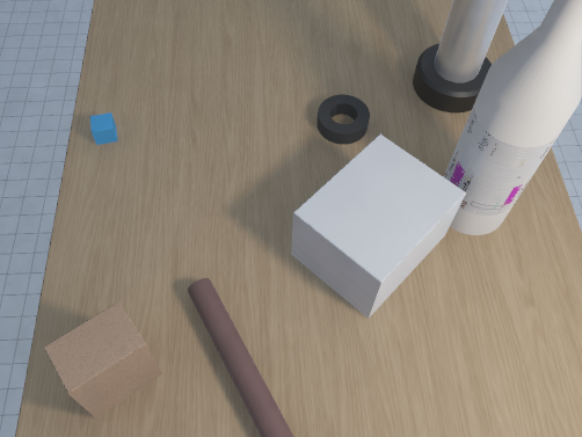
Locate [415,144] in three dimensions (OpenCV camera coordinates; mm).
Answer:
(146, -87, 691)

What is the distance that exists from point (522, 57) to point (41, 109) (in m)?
1.530

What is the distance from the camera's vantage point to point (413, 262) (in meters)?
0.573

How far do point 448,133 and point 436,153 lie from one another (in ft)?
0.113

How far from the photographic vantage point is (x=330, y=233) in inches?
20.84

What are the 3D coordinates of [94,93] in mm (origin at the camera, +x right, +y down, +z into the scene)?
(-243, -155, 722)

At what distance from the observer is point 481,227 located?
0.615 metres

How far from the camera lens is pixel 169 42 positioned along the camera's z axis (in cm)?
77.1

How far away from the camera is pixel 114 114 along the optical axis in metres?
0.705

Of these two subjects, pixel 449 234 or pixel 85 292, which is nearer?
pixel 85 292

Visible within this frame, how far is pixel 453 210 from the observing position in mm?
565

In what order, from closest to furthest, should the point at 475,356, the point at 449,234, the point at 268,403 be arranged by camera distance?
the point at 268,403
the point at 475,356
the point at 449,234

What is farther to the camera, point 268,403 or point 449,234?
point 449,234

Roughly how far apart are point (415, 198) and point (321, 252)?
0.101 m

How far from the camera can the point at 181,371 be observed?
545mm

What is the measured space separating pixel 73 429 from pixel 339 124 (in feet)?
1.375

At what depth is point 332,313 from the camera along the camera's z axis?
1.898ft

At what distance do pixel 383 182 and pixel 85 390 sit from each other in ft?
1.045

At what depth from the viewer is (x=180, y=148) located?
0.680 m

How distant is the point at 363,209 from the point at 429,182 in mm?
72

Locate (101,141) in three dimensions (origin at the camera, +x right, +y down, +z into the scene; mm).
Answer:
(-220, -89, 677)

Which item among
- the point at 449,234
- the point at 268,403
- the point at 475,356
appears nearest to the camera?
the point at 268,403
